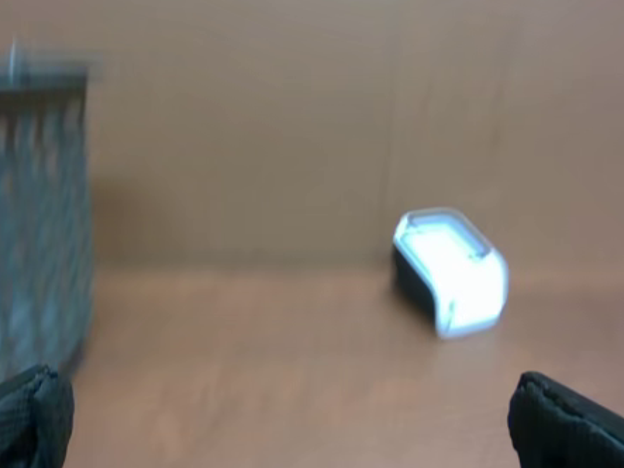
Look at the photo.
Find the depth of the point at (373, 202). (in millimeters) 636
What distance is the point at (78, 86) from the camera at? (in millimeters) 356
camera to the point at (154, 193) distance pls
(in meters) 0.61
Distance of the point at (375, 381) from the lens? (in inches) 16
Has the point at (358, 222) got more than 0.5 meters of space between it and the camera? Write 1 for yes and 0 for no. 1
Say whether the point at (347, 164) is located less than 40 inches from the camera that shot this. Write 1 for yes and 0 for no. 1
